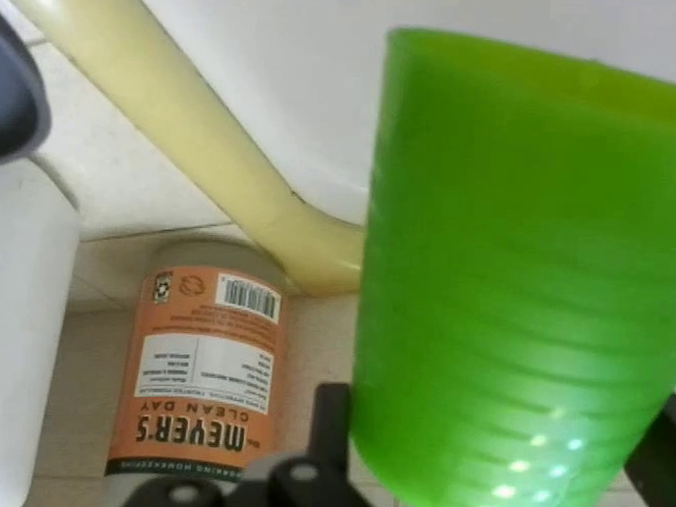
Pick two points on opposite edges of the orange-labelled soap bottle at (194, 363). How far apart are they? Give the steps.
Real span: about 6.3 cm
Edge pixels: (128, 351), (277, 378)
Span in pixels = sqrt((277 - 128)^2 + (378 - 351)^2) = 151 px
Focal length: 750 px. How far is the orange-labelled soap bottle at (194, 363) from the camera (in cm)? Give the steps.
Depth = focal length * real span / span in pixels = 750 * 6.3 / 151 = 31.3 cm
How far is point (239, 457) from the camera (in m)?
0.296
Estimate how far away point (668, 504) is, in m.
0.143
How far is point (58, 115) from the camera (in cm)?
25.0
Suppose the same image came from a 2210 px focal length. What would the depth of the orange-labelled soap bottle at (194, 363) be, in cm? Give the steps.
Depth = focal length * real span / span in pixels = 2210 * 6.3 / 151 = 92.2 cm
